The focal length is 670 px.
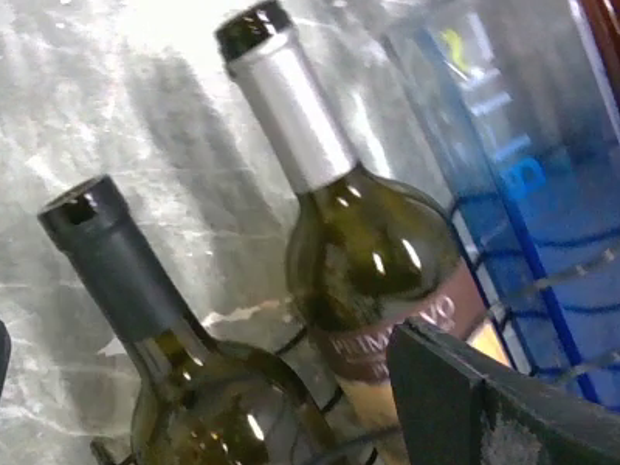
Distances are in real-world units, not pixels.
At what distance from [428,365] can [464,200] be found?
23.9 cm

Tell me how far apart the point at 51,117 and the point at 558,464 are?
0.246m

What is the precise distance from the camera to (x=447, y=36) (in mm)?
282

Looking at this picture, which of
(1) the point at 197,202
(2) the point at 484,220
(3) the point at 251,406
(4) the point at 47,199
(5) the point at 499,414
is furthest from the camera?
(2) the point at 484,220

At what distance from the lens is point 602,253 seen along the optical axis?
316 mm

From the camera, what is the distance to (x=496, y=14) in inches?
11.12

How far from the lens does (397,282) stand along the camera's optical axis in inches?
10.30

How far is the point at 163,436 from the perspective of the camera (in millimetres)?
235

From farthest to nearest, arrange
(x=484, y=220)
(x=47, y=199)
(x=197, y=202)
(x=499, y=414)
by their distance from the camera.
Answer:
(x=484, y=220) → (x=197, y=202) → (x=47, y=199) → (x=499, y=414)

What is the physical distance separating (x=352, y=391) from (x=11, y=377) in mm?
143

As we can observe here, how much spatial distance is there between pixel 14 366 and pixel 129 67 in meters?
0.136

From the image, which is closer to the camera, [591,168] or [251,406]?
[251,406]

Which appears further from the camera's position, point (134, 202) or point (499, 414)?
point (134, 202)

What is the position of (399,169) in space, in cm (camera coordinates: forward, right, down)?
(35.4, 4.4, -3.2)

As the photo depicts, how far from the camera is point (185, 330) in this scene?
241mm

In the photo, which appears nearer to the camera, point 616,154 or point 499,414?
point 499,414

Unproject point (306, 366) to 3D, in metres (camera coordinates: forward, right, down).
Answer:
(0.332, -0.003, 0.066)

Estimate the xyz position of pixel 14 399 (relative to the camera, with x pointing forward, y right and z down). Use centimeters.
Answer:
(26.9, -12.5, 7.0)

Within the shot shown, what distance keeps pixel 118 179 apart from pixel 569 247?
208mm

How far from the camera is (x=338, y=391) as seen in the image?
32.3 cm

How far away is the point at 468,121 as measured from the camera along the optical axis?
29.4cm

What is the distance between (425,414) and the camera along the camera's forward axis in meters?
0.124

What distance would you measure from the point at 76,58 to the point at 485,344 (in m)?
0.204
